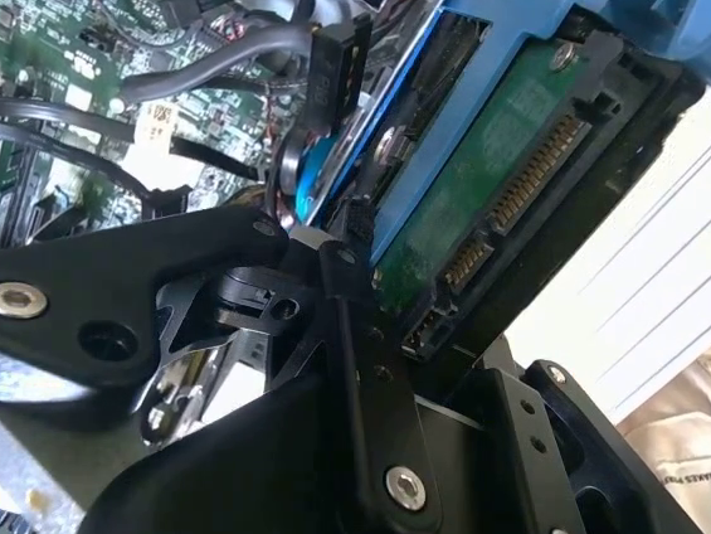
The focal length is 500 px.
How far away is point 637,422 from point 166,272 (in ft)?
2.208

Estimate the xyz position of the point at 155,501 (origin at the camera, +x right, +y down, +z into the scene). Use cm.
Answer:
(-2.2, 2.6, 5.5)

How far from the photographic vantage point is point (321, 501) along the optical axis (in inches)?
2.54

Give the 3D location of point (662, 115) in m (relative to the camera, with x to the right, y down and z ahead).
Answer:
(0.050, -0.025, 0.079)

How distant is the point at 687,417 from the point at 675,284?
0.292 metres

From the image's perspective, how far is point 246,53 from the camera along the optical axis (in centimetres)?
11.8

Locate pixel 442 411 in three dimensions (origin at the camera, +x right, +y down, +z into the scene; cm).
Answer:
(1.6, 2.7, 9.1)

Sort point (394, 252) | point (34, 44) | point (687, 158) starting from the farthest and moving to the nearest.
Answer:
point (687, 158), point (34, 44), point (394, 252)

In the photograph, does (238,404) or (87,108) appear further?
(87,108)

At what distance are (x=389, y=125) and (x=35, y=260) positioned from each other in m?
0.122

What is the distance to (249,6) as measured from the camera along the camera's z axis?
0.915 ft

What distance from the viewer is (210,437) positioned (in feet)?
0.215

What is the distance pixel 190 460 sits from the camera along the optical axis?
61 mm

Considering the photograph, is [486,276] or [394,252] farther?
[394,252]

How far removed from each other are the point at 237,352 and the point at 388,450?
173mm

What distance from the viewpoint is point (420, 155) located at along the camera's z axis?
0.437ft

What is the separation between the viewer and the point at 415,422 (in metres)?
0.075

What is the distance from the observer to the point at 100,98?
0.304 meters

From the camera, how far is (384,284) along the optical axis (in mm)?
126

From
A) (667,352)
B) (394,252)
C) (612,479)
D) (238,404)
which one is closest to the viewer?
(612,479)

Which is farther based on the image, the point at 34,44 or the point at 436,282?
the point at 34,44

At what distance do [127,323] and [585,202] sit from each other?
7.7 cm

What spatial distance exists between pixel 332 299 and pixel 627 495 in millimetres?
65
